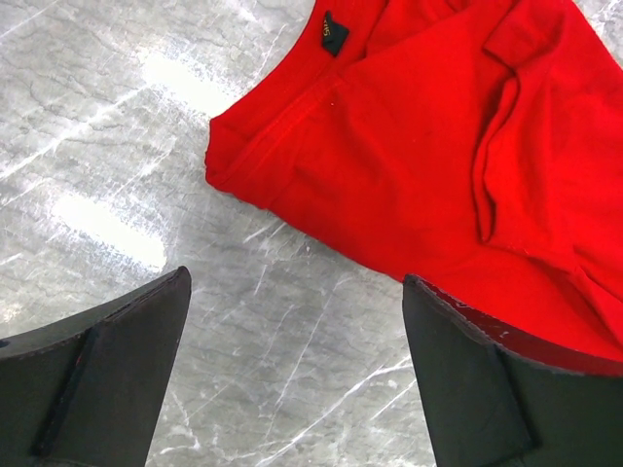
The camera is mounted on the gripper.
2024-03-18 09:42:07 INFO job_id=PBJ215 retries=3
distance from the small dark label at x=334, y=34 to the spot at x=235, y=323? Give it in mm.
Looks like 178 mm.
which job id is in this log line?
The job id is PBJ215.
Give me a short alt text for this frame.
A crumpled red cloth lies on a grey marble-patterned surface, with two dark gripper fingers at the bottom.
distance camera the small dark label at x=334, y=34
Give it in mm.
207 mm or so.
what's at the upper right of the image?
A piece of red fabric
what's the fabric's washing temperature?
Can't tell from the photo.
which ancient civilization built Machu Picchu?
The Inca
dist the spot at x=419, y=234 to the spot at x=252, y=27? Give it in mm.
About 147 mm apart.
